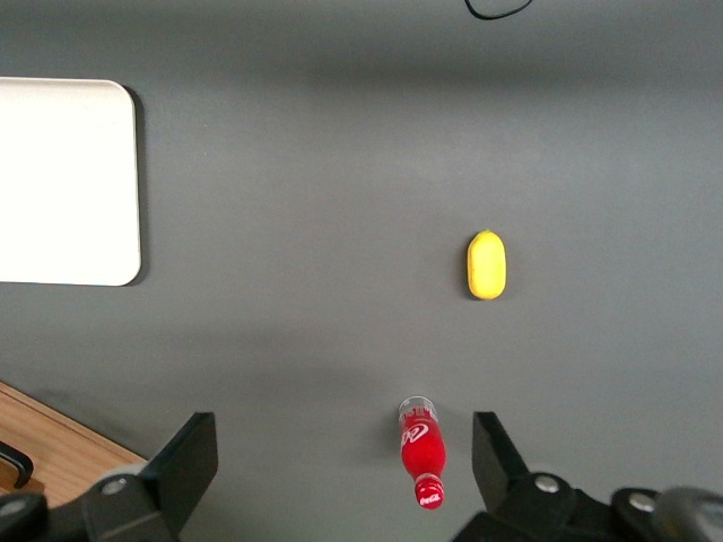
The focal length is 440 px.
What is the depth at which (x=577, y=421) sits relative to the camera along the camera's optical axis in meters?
0.614

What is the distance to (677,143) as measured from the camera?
0.559 meters

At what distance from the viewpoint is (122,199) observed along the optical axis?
0.579 meters

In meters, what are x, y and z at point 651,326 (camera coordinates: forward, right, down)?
(0.593, 0.391, 0.076)

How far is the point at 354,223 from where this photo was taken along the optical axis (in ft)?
1.904

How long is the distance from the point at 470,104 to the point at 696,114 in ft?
0.953

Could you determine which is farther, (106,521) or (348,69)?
(348,69)

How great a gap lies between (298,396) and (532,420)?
33.4cm

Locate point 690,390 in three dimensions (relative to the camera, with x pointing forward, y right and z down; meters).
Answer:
(0.605, 0.455, 0.167)

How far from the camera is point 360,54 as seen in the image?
1.806 feet

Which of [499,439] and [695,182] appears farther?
[695,182]

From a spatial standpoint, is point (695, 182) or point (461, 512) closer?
point (695, 182)

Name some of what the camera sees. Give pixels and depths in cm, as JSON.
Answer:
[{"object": "coke bottle", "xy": [423, 454], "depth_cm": 48.1}]

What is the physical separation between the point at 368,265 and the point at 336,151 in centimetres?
15.6

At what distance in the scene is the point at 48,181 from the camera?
57.7cm

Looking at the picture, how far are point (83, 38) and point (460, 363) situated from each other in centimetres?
65.5

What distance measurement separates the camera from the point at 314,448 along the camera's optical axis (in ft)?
2.058

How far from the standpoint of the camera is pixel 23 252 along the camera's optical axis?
0.592 meters
